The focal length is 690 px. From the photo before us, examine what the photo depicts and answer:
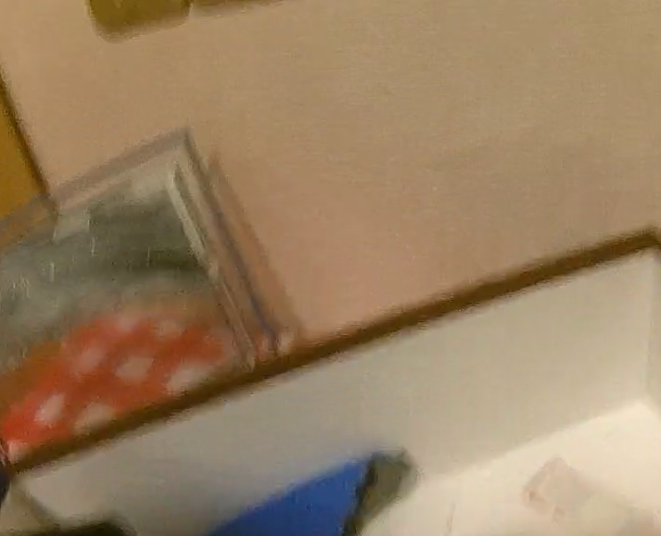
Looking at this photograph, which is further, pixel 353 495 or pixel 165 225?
pixel 165 225

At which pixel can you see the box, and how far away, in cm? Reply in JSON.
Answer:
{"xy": [510, 355], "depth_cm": 32.5}

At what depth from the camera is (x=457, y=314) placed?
1.003 ft

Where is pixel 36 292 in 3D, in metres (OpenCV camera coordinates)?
(-0.184, 0.009, 0.409)

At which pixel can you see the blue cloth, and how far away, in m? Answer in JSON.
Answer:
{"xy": [286, 522], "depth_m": 0.324}

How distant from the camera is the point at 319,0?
35.8 centimetres

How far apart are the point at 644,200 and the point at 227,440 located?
9.34 inches

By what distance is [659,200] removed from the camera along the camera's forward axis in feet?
1.058

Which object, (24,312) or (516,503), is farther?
(24,312)

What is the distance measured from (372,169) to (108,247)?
168 mm

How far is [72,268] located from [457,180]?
23.7cm

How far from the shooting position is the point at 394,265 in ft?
1.434

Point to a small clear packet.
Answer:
[603,522]

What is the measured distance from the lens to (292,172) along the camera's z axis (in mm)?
435

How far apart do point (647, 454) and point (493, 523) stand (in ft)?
0.304

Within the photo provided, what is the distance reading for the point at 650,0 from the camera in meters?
0.273

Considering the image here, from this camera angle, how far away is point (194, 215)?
43.3cm

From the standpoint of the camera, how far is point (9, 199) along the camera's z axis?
0.538 meters

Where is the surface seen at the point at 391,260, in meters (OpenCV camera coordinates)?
(0.038, -0.005, 0.436)

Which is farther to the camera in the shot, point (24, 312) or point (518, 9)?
point (24, 312)
